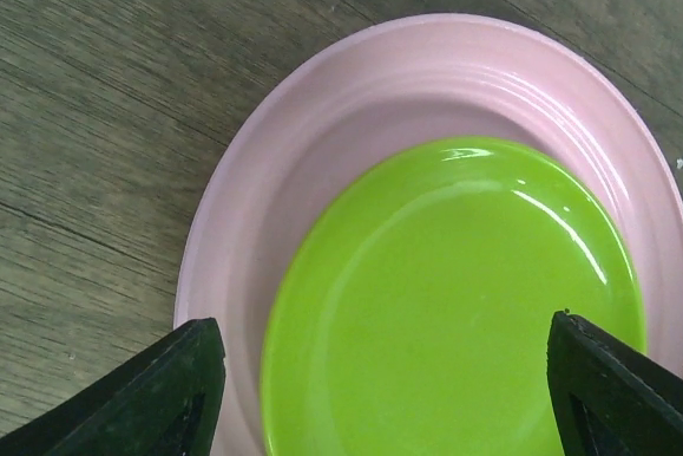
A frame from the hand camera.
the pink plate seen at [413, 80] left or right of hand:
right
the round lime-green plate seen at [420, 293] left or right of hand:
right
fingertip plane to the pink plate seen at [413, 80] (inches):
4
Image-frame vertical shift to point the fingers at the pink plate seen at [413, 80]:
up
